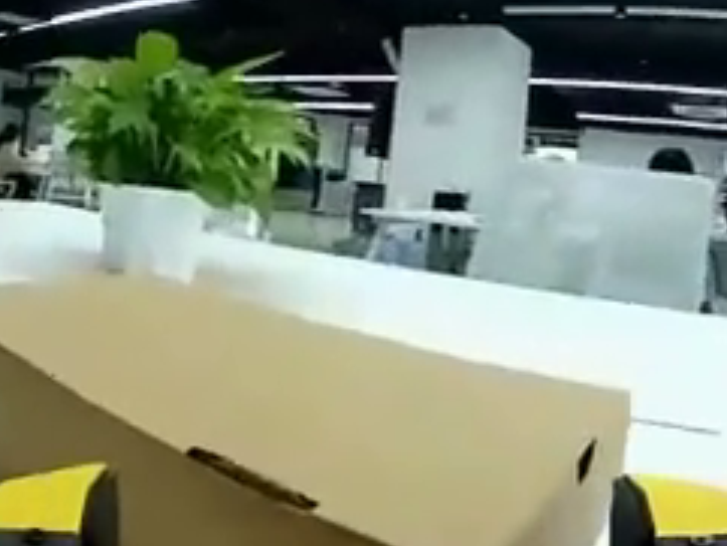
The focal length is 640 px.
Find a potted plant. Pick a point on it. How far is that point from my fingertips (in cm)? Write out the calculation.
Where the fingertips would meet: pixel (397, 454), depth ~ 12.8 cm
Potted plant: pixel (176, 137), depth ~ 77.9 cm
Ahead = object depth - fingertip depth = 77.9 - 12.8 = 65.1 cm
Right of the fingertips ~ -22.3 cm
Down from the fingertips ~ -12.8 cm
Distance = sqrt(ahead**2 + right**2 + down**2) = sqrt(65.1**2 + (-22.3)**2 + (-12.8)**2) = 70.0 cm
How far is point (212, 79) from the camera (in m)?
0.826
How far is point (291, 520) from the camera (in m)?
0.130
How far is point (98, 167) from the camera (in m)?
0.817
